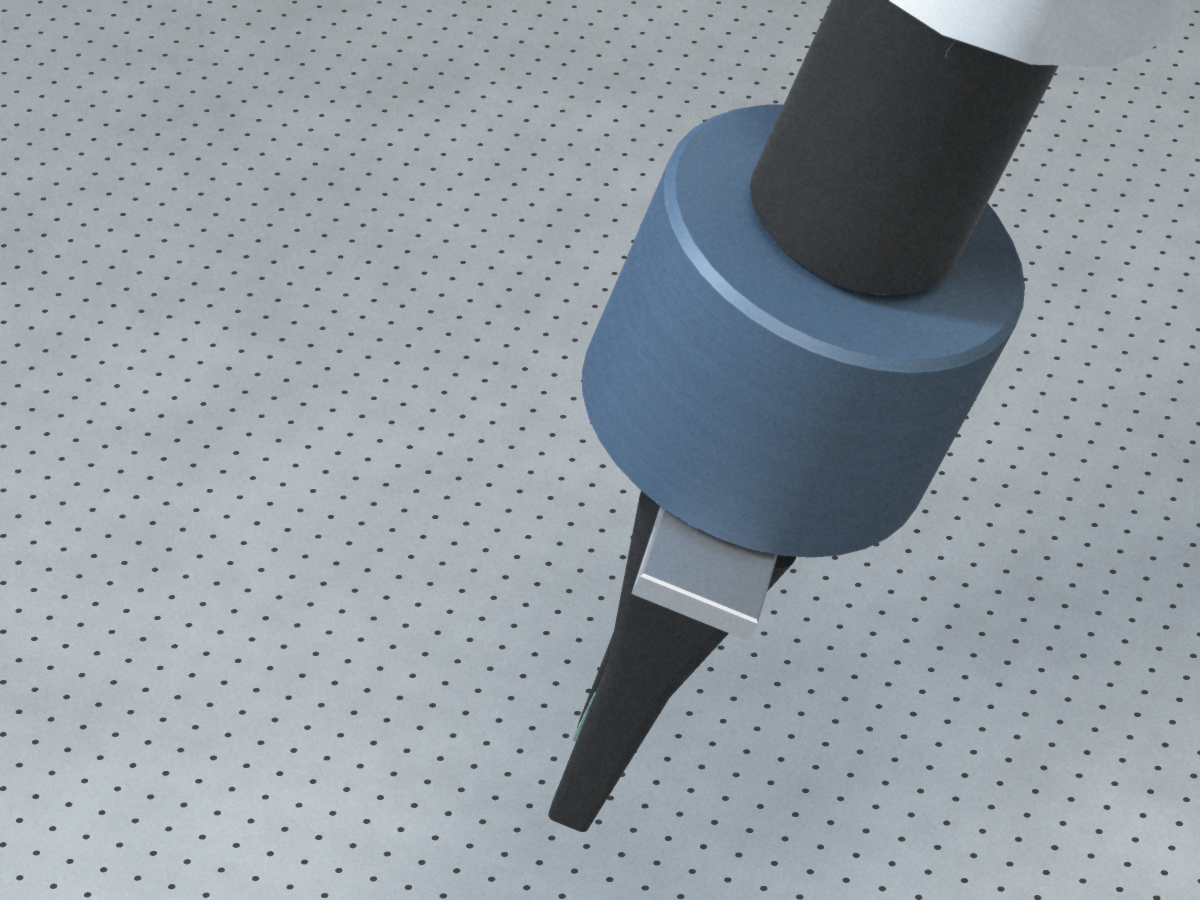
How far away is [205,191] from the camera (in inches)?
63.10

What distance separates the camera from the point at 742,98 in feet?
5.462

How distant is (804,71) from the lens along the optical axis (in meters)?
0.622

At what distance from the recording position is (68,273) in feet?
5.088

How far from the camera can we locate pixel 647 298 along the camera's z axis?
64.4 cm

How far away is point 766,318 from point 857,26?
0.056 meters

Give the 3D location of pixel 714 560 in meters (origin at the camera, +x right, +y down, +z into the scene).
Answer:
(0.021, 0.021, 0.654)

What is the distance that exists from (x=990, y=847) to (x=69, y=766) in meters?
0.341

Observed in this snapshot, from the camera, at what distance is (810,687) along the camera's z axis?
4.361ft

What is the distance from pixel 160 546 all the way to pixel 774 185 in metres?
0.799

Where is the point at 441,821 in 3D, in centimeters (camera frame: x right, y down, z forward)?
(-5.8, 13.6, 127.2)

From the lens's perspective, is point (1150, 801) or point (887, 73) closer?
point (887, 73)

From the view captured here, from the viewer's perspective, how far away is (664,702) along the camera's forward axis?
0.708m

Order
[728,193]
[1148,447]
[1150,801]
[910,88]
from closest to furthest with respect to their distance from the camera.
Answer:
[910,88] < [728,193] < [1150,801] < [1148,447]

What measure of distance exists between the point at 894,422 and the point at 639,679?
9.5 centimetres

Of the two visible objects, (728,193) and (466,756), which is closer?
(728,193)

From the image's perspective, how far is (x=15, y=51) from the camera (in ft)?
5.583

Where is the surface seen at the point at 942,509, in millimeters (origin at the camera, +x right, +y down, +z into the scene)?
(139, 24, 1415)

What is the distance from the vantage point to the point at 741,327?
24.64 inches

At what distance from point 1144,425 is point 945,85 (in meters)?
0.879

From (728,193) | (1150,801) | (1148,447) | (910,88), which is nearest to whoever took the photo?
(910,88)

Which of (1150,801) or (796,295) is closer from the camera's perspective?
(796,295)

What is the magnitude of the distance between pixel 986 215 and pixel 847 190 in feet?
0.179
